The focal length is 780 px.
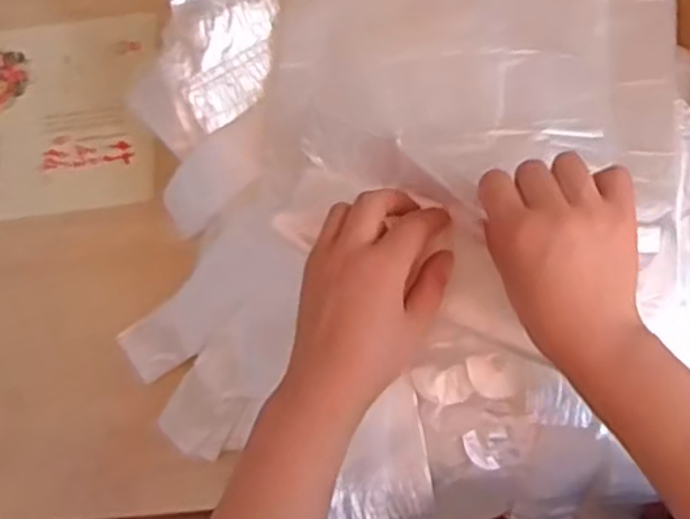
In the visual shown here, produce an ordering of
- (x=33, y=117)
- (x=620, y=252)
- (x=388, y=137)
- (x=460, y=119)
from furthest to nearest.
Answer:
(x=33, y=117) → (x=460, y=119) → (x=388, y=137) → (x=620, y=252)

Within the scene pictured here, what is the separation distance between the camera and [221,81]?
56.5 centimetres

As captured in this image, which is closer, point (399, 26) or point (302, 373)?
point (302, 373)

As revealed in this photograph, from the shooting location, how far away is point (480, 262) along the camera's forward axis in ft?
1.627

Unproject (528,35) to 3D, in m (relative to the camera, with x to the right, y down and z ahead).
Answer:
(0.131, -0.159, 0.541)

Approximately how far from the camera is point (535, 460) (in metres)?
0.495

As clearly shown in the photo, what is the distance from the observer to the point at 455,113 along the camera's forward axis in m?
0.515

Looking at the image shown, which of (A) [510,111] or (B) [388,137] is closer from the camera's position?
(B) [388,137]

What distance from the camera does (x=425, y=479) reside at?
0.493 metres

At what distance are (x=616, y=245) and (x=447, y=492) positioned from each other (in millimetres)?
198

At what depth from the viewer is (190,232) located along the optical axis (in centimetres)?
59.9

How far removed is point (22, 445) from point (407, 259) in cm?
55.5

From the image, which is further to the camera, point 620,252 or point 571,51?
point 571,51

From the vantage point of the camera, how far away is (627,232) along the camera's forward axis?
41.3 cm

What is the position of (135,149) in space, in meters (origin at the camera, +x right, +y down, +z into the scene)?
(-0.164, -0.088, 0.647)

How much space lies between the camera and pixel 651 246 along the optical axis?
432 mm

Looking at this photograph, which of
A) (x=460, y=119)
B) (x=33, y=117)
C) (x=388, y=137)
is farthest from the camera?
(x=33, y=117)

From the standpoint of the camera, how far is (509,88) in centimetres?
52.5

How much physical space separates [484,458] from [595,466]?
0.263ft

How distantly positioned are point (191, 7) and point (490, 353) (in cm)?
33.3

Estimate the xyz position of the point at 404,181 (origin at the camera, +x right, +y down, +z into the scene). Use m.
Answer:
(0.039, -0.050, 0.490)

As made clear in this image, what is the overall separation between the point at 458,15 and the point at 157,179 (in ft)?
0.875

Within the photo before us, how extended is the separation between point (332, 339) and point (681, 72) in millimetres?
328
